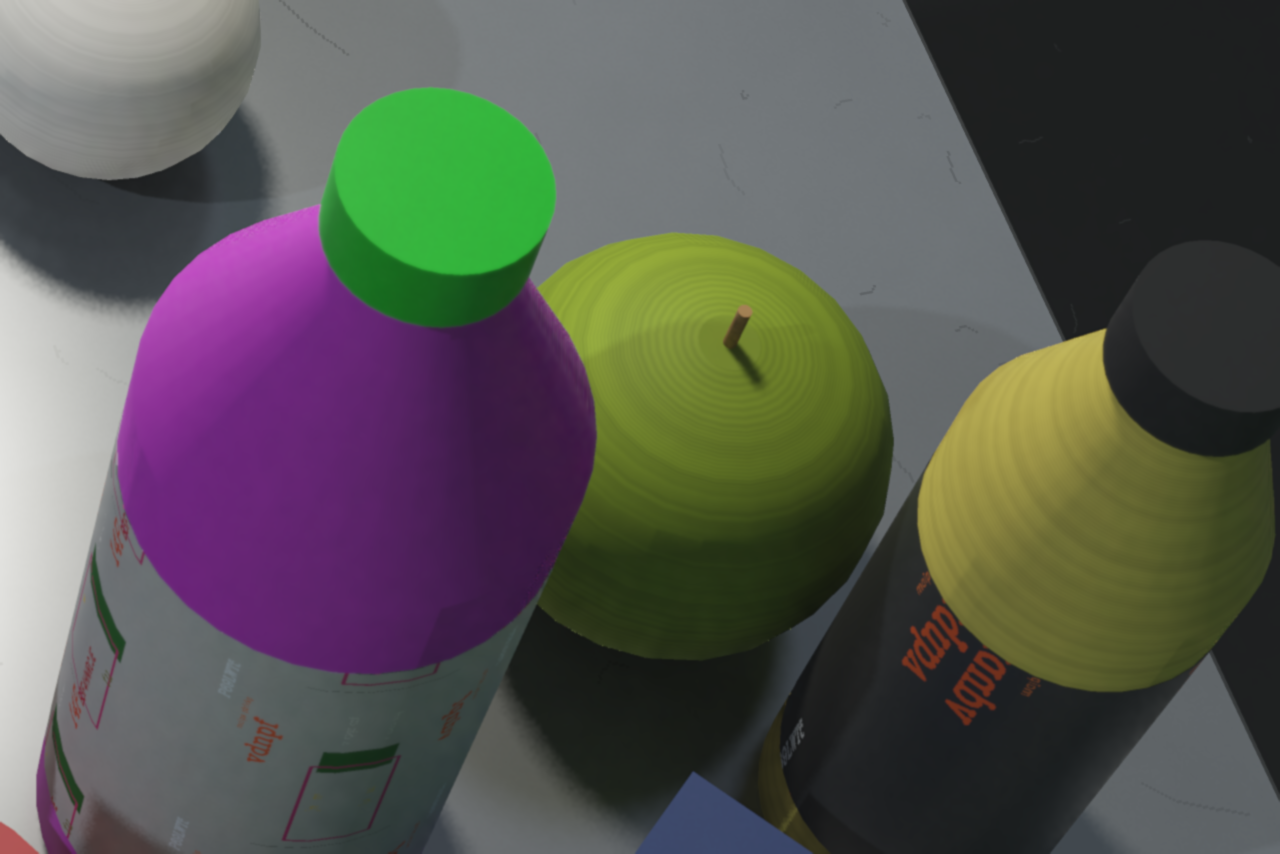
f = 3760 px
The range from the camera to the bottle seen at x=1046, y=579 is 57.9 centimetres.
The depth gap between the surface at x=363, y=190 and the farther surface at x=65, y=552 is 18.0 centimetres.
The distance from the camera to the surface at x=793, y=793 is 66.7 centimetres.
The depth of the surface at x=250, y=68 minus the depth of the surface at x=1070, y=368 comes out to 12.2 centimetres.
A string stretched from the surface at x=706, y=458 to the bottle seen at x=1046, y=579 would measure 8.1 centimetres.
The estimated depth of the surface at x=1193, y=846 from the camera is 70.1 centimetres.
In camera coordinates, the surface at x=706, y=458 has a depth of 63.9 centimetres.
